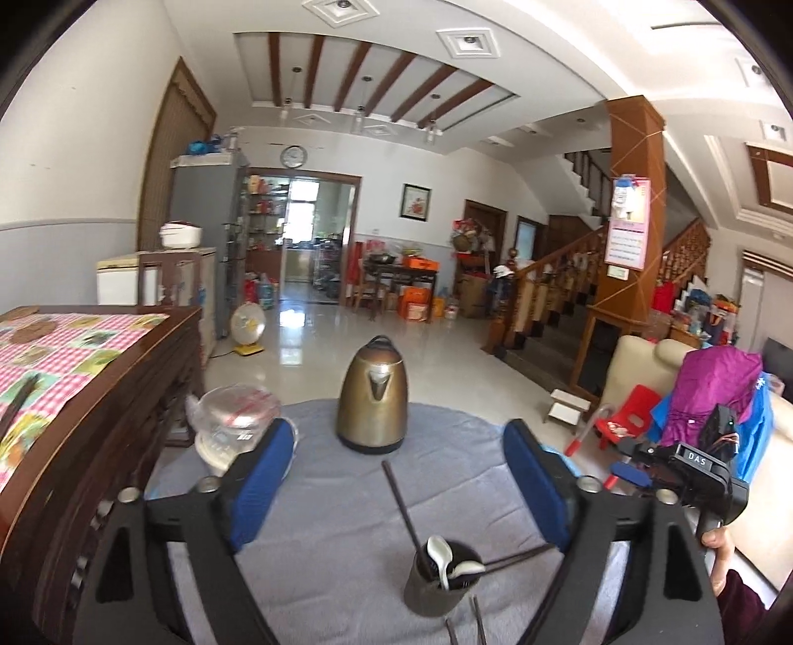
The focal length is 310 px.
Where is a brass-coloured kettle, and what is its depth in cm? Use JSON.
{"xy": [372, 402], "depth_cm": 57.0}
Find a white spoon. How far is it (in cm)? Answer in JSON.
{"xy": [466, 567], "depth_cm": 25.4}
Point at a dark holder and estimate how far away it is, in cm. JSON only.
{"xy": [425, 596], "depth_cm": 25.3}
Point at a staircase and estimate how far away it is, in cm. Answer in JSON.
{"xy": [535, 334], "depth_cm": 326.5}
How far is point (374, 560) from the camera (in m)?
0.355
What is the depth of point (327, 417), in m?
0.700
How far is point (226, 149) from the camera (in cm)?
206.2
